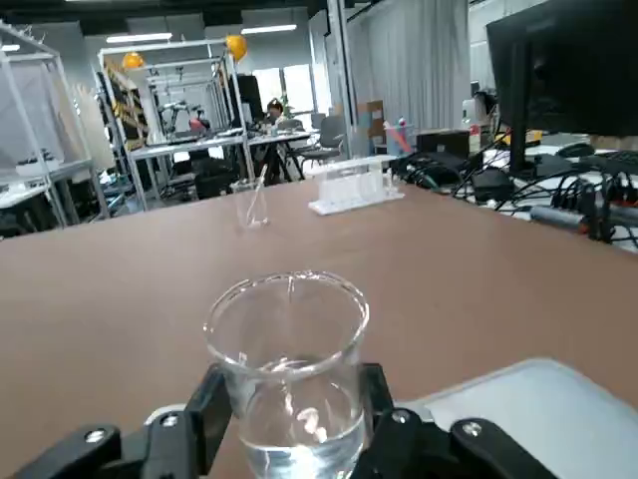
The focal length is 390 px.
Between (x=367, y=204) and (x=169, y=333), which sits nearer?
(x=169, y=333)

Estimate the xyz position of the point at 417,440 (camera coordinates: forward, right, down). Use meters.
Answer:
(0.096, 0.024, 0.050)

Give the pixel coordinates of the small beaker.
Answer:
(289, 368)

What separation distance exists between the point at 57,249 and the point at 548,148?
1.573 m

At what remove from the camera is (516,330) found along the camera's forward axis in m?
0.385

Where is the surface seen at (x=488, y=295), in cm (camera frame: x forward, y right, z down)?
(45.6, 20.0, 6.5)

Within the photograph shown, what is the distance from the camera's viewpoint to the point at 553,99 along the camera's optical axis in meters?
0.992

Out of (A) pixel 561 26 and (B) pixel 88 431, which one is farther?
(A) pixel 561 26

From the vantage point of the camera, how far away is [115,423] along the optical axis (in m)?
0.336

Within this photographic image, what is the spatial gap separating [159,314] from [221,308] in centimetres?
41.7

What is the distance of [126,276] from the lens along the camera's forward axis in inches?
26.68

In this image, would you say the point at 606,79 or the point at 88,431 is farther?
the point at 606,79

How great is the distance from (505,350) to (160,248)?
68.9cm

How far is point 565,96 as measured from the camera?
3.120 feet

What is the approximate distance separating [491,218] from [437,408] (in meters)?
0.546

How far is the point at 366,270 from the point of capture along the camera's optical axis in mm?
570

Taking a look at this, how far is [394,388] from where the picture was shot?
0.332 metres

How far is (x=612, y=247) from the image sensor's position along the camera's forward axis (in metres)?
0.529
